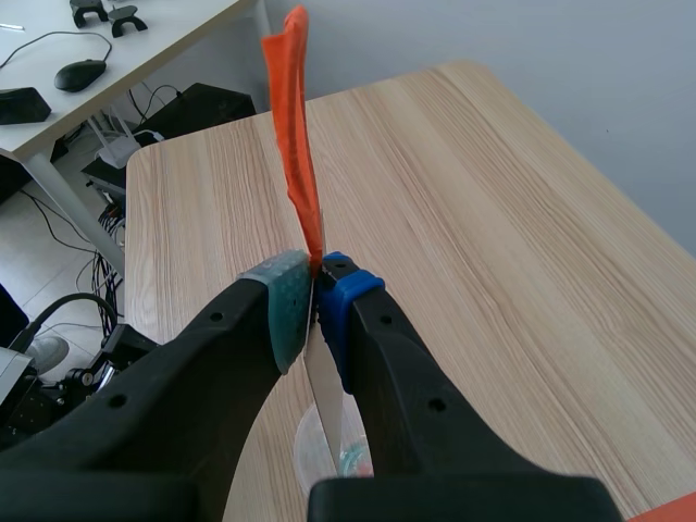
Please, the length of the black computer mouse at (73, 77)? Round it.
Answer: 9 cm
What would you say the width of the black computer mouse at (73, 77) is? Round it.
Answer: 5 cm
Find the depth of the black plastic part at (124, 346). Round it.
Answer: 34 cm
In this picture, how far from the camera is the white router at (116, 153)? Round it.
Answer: 106 cm
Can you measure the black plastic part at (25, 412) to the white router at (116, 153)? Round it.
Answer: 91 cm
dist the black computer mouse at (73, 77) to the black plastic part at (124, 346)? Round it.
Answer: 67 cm
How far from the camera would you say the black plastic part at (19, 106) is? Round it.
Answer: 70 cm
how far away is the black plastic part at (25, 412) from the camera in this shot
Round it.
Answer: 31 cm
